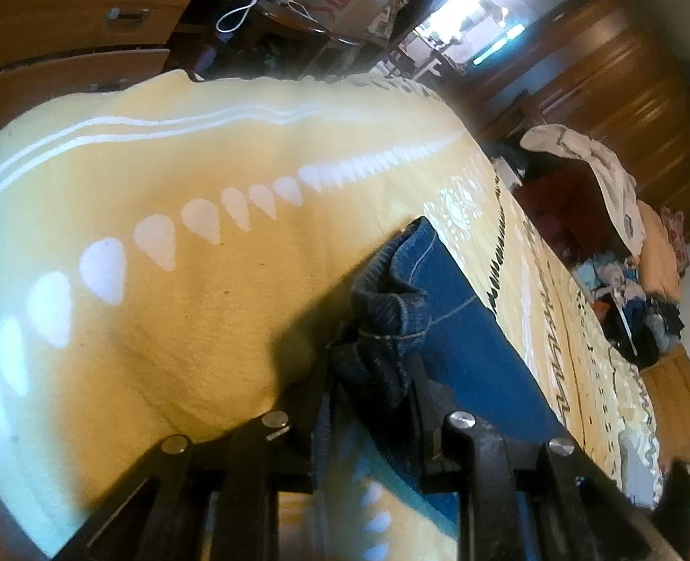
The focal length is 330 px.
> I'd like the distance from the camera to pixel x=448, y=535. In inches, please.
4.3 in.
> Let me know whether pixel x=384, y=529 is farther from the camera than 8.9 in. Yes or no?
No.
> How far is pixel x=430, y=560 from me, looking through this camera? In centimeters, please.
9.7 cm.
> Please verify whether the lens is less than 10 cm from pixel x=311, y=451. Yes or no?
Yes.
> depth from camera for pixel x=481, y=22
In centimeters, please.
205.2 cm.
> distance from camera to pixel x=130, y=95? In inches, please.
4.4 in.
